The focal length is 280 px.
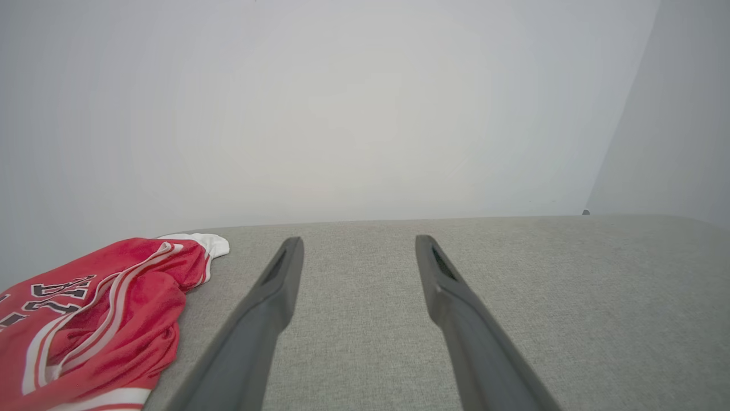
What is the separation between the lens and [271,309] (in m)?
0.073

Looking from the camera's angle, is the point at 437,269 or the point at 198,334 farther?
the point at 198,334

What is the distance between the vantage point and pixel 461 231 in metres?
0.377

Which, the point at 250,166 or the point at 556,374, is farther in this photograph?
the point at 250,166

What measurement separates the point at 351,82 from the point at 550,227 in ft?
1.311

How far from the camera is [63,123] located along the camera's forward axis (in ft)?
1.564

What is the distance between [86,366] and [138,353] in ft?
0.108

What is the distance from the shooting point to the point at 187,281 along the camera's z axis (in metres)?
0.293

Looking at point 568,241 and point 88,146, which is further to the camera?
point 88,146

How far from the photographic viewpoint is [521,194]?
0.675 metres

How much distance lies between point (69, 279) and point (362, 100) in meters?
0.494

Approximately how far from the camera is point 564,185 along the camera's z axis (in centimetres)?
68.0

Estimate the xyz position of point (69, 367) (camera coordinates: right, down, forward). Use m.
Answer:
(-0.206, 0.120, 0.182)

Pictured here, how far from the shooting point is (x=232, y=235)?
0.415 meters

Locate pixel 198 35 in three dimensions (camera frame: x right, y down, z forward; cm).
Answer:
(-27.3, -26.7, 45.2)

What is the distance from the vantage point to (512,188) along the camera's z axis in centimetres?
66.3

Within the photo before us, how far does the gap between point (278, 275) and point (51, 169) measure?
722mm
